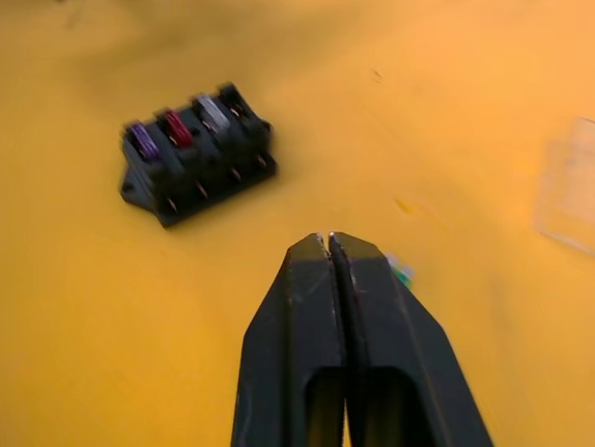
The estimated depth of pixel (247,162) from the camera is 199 millimeters.
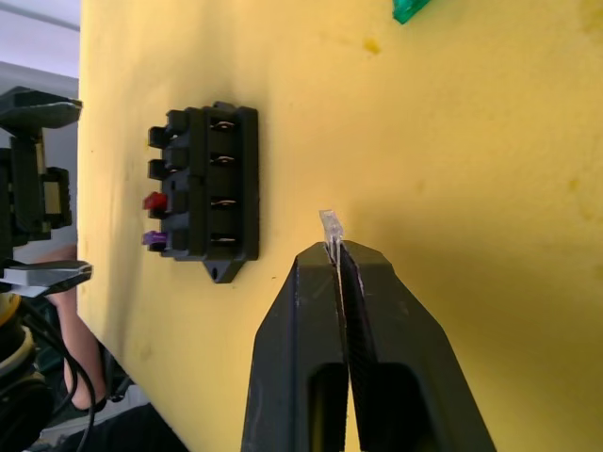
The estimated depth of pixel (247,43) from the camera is 168 millimeters.
